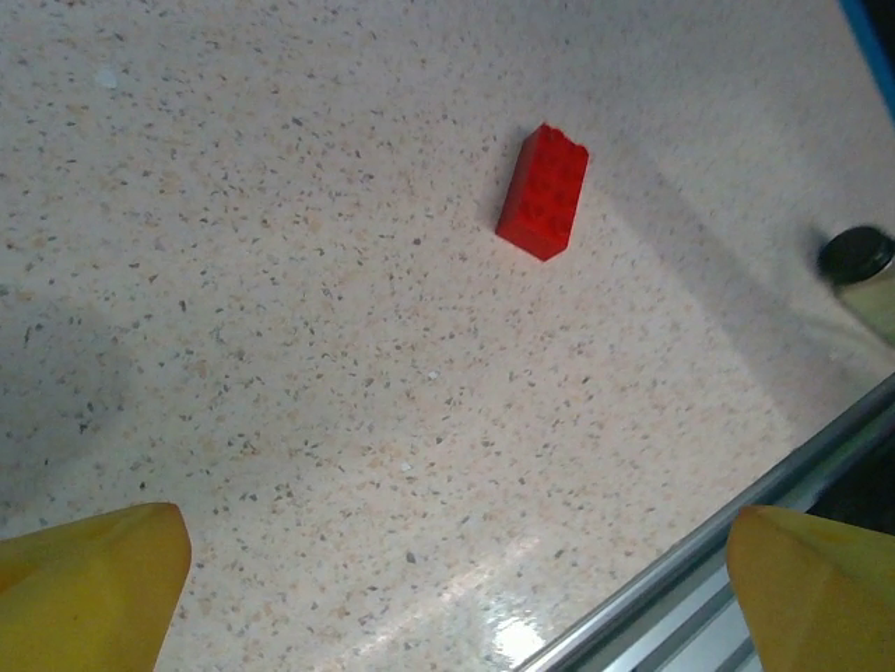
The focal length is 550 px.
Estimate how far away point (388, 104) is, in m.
0.264
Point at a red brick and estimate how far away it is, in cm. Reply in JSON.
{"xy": [543, 192], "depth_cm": 26.9}
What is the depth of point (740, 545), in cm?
8.9
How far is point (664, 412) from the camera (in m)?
0.299
